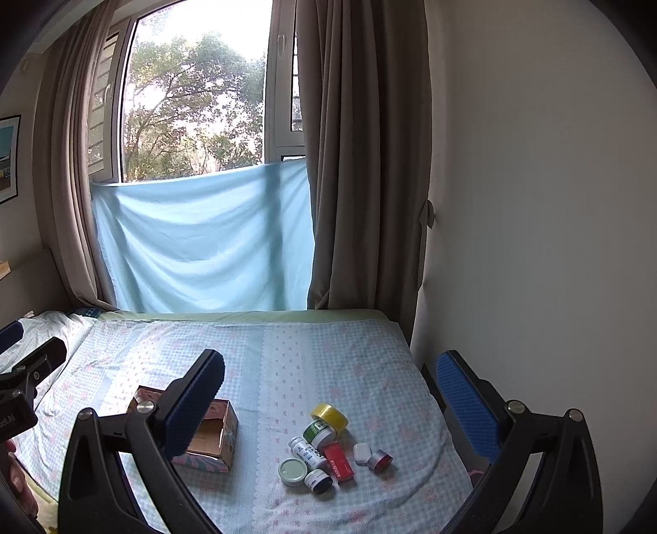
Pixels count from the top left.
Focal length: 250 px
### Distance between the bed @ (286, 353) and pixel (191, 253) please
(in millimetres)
738

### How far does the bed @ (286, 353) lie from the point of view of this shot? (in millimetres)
873

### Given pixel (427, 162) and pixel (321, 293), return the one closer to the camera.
pixel (427, 162)

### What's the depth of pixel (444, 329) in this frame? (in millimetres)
904

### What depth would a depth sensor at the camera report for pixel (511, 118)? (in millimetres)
437

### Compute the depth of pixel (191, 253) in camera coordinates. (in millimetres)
1154

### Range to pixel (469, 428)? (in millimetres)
76

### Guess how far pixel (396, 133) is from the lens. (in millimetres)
812

